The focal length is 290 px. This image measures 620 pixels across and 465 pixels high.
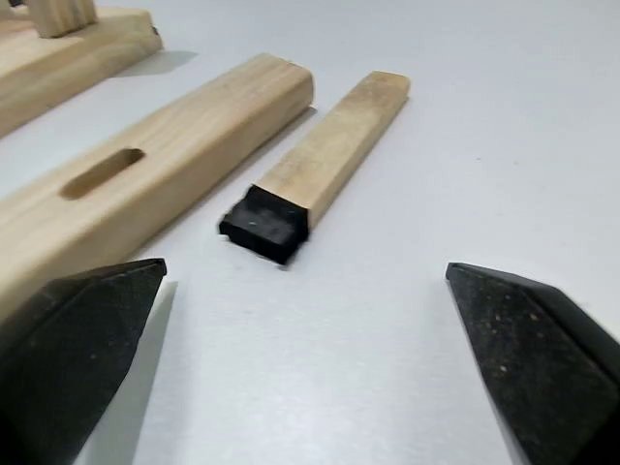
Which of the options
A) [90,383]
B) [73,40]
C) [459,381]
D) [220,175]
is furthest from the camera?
[73,40]

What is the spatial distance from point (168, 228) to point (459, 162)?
13.7 cm

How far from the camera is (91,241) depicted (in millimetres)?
96

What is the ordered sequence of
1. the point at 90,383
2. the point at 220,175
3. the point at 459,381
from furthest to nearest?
the point at 220,175 → the point at 459,381 → the point at 90,383

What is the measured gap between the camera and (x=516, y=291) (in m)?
0.066

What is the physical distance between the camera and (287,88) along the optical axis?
0.151 metres

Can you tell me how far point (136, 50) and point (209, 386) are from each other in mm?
240

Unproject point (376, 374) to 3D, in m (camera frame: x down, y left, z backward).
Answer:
(0.037, -0.020, -0.087)

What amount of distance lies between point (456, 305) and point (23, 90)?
0.798 ft

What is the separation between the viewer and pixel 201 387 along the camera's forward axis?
86 millimetres

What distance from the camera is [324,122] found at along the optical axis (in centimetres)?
14.4

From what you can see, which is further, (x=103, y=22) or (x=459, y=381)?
(x=103, y=22)

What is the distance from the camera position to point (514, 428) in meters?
0.070

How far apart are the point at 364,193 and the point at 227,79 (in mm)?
97

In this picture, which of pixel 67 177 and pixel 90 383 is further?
pixel 67 177

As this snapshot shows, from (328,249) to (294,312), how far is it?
2.9cm

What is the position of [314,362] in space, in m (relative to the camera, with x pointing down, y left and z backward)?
(0.035, -0.002, -0.090)

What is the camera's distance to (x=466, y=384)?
0.280ft

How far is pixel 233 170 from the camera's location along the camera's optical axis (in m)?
0.144

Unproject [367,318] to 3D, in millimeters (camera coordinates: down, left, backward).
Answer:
(23, -20, -98)

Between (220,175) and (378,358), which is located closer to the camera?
(378,358)

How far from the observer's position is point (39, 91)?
168 millimetres

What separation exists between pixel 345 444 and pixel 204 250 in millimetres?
80
